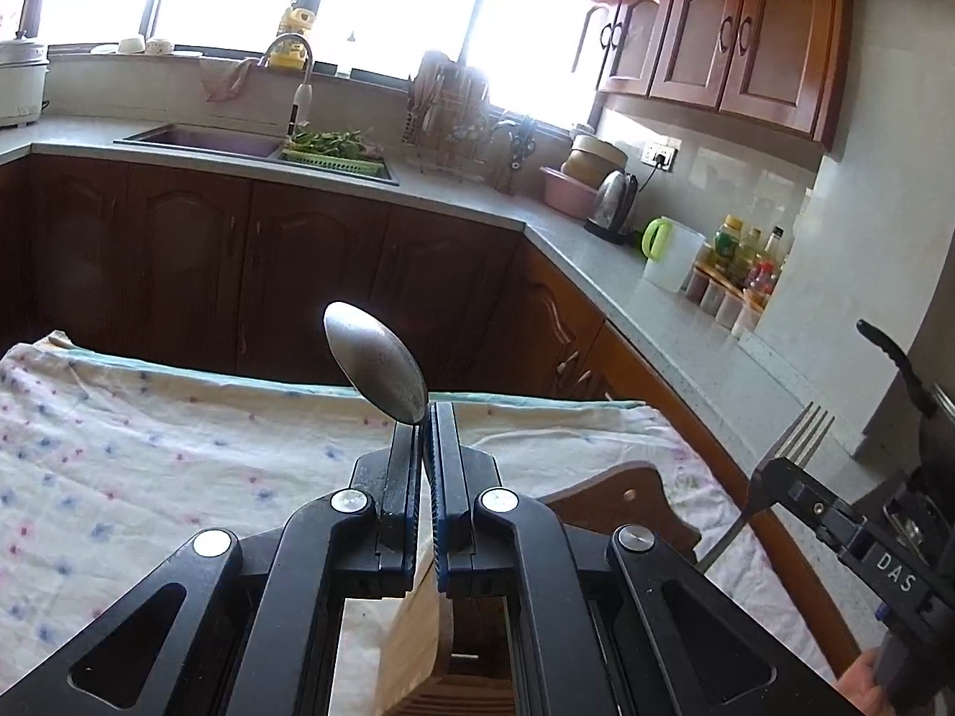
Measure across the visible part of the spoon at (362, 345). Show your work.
True span ≈ 3.9 cm
Endpoints: (329, 305), (423, 419)
Span in pixels = √((423 - 329)² + (419 - 305)²) = 148 px
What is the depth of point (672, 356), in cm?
60.5
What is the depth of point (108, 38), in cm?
127.6
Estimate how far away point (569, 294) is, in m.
0.91
